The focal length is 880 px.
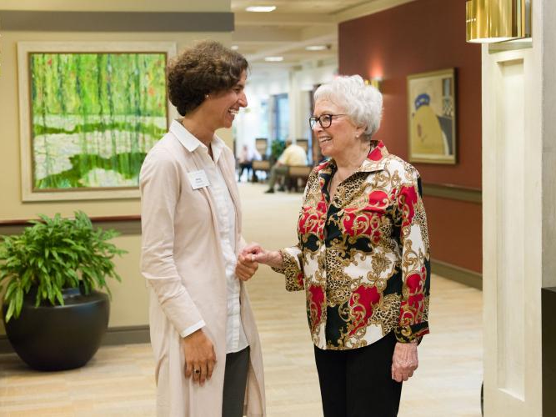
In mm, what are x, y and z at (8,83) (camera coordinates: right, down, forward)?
(-1955, -905, 6442)

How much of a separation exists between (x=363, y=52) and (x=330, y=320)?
32.6 ft

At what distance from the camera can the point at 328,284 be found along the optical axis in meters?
2.66

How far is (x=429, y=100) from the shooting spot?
1001cm

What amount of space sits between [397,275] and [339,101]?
55 cm

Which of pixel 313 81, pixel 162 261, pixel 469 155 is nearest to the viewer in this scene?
pixel 162 261

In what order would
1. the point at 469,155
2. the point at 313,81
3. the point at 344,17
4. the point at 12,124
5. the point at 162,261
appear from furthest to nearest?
the point at 313,81
the point at 344,17
the point at 469,155
the point at 12,124
the point at 162,261

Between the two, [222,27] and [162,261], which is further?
[222,27]

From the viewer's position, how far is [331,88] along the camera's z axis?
267 cm

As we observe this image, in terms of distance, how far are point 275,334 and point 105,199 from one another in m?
1.68

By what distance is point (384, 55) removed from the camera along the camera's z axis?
11419mm

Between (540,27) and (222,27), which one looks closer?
(540,27)

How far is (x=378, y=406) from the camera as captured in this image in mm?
2679

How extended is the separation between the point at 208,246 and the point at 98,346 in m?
3.86

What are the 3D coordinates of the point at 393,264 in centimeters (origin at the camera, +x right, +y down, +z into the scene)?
(34, 17, 263)

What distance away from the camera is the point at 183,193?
240cm

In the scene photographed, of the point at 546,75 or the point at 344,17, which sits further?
the point at 344,17

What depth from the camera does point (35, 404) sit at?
521cm

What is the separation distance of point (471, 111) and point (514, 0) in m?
5.48

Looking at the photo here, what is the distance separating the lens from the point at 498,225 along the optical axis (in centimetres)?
409

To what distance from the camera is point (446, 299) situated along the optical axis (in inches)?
330

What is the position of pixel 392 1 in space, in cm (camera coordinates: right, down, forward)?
(143, -260, 1110)

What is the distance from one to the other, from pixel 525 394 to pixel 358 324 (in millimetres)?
1672
